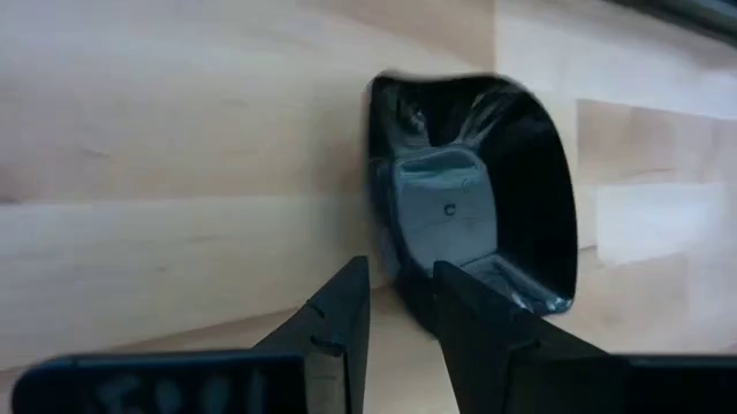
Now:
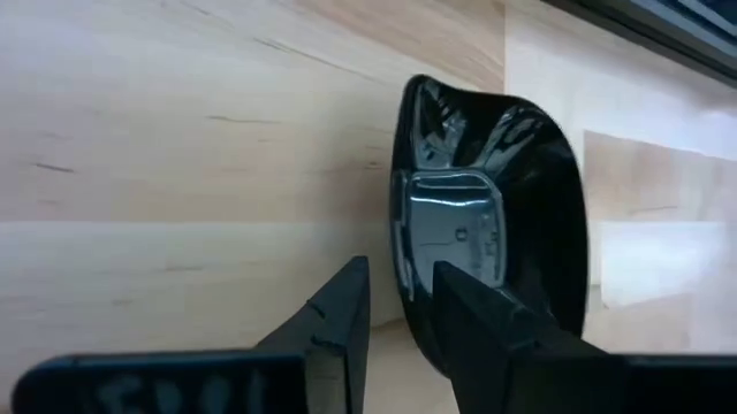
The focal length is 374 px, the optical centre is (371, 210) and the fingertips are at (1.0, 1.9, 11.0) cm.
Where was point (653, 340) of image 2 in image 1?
[653, 300]
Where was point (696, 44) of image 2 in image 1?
[690, 6]
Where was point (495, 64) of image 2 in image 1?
[486, 41]
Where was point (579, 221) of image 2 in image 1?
[565, 191]
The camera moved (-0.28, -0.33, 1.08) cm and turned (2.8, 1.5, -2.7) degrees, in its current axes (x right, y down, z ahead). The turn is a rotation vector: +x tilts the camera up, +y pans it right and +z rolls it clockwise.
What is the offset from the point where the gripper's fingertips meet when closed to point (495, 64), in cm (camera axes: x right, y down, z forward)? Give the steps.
Match in image 1: (486, 41)
Lens distortion: small
Without the rotation = (486, 41) rotated by (-2.8, -1.5, 2.7) degrees = (480, 69)
Shift in x = 480 − 495 = -15 px
Pixels from centre = 480 − 371 = 109 px
Depth = (focal length × move right − pixels from centre × move ahead) / shift = (374 × (-0.28) − 109 × 1.08) / (-15) = (-104.72 − 117.72) / (-15) = -222.44 / (-15) = 14.8 cm
Right of the camera = (x − centre x) × depth / focal length = (495 − 371) × 14.8 / 374 = 4.9 cm
Down from the camera = (y − centre y) × depth / focal length = (64 − 210) × 14.8 / 374 = -5.8 cm
From the fingertips = (right, down, depth) − fingertips = (4.9, -5.8, 14.8) − (1.0, 1.9, 11.0) = (3.9, -7.7, 3.8) cm
Would the fingertips close on that exact spot? no
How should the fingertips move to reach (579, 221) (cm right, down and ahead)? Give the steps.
Match in image 1: (565, 191)
Lens distortion: small
Without the rotation = (565, 191) rotated by (-2.8, -1.5, 2.7) degrees = (553, 218)
Shift in x = 553 − 579 = -26 px
Pixels from centre = 553 − 371 = 182 px
Depth = (focal length × move right − pixels from centre × move ahead) / shift = (374 × (-0.28) − 182 × 1.08) / (-26) = (-104.72 − 196.56) / (-26) = -301.28 / (-26) = 11.6 cm
Right of the camera = (x − centre x) × depth / focal length = (579 − 371) × 11.6 / 374 = 6.5 cm
Down from the camera = (y − centre y) × depth / focal length = (221 − 210) × 11.6 / 374 = 0.3 cm
From the fingertips = (right, down, depth) − fingertips = (6.5, 0.3, 11.6) − (1.0, 1.9, 11.0) = (5.5, -1.6, 0.6) cm
Would the fingertips close on that exact spot? no
